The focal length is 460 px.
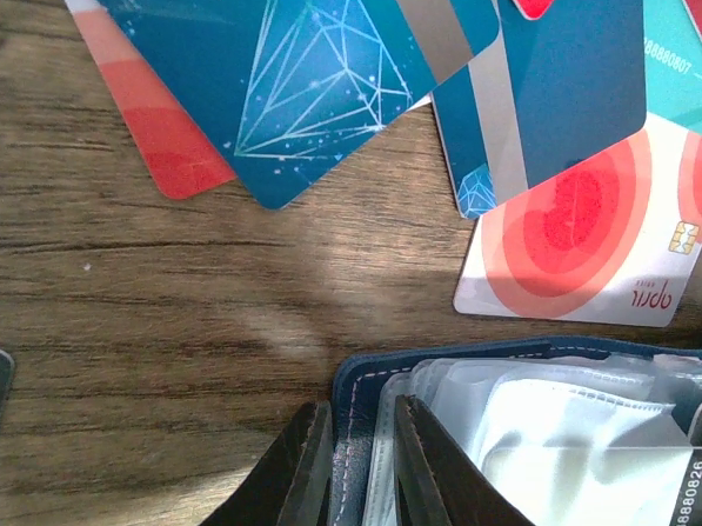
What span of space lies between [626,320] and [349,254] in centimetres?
9.1

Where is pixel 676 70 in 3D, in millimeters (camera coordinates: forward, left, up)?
(106, -77, 46)

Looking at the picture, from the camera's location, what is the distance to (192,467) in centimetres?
8.8

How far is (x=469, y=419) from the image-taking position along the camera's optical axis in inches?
3.90

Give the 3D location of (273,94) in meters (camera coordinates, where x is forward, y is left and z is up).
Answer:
(0.071, 0.012, 0.026)

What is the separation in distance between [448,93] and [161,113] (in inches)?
1.93

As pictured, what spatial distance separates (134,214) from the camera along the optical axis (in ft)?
0.23

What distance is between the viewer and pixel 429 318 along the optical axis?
0.10 m

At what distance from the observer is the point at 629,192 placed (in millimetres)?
113

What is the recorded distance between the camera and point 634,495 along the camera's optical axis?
0.11m

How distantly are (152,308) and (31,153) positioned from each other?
0.03 metres

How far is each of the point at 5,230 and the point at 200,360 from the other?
35 millimetres

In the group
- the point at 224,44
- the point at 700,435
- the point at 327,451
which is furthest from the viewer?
the point at 700,435

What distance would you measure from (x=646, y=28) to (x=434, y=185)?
6.1 centimetres

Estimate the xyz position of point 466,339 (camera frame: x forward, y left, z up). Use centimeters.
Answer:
(10.7, -2.7, -1.8)

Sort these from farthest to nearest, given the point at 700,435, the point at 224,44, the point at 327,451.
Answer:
1. the point at 700,435
2. the point at 327,451
3. the point at 224,44

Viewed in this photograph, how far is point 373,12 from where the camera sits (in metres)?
0.07

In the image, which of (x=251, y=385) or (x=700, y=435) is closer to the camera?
(x=251, y=385)

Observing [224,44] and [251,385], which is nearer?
[224,44]

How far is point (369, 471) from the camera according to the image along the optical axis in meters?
0.10

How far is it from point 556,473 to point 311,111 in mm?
97

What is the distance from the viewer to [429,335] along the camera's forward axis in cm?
10.2

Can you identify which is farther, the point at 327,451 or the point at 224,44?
the point at 327,451
